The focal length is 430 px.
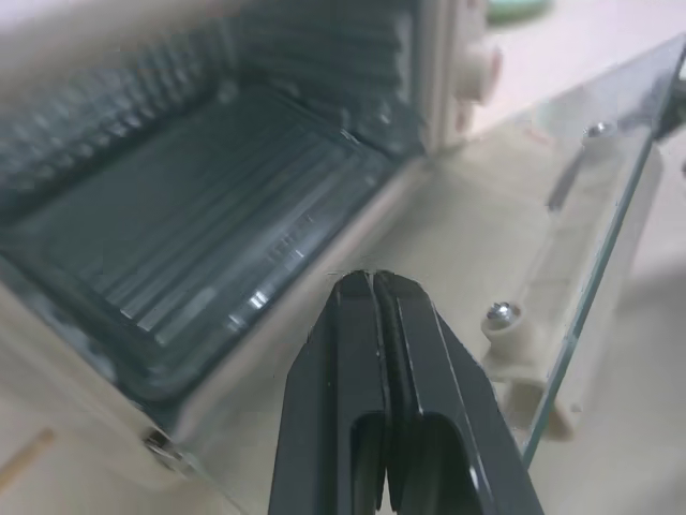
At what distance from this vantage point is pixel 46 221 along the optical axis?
241mm

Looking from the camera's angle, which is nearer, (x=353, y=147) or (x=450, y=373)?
(x=450, y=373)

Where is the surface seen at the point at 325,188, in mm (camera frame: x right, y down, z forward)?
(-11, -46, 274)

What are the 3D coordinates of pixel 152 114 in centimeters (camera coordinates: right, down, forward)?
(-13.7, -10.4, 30.2)

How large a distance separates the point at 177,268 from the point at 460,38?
0.22 m

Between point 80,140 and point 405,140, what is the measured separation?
0.22 m

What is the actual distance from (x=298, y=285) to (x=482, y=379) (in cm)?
15.5

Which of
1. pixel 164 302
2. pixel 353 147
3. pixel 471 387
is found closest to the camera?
pixel 471 387

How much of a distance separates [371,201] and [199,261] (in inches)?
4.19

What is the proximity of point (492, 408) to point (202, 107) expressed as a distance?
0.35 metres

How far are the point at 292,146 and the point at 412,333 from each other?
0.26m

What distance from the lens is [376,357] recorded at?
0.07 metres

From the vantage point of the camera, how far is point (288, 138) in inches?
12.32

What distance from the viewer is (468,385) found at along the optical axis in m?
0.06

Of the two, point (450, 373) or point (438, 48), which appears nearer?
point (450, 373)

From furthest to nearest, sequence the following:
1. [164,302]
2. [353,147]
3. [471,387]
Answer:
1. [353,147]
2. [164,302]
3. [471,387]

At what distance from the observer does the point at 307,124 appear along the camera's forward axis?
0.32 metres

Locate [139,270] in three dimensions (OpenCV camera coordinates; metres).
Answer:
(-0.115, 0.007, 0.239)

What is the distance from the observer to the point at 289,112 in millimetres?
334

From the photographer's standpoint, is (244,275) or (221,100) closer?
(244,275)

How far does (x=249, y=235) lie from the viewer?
0.25m

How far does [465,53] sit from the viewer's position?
26.7cm

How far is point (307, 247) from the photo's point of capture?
237 mm
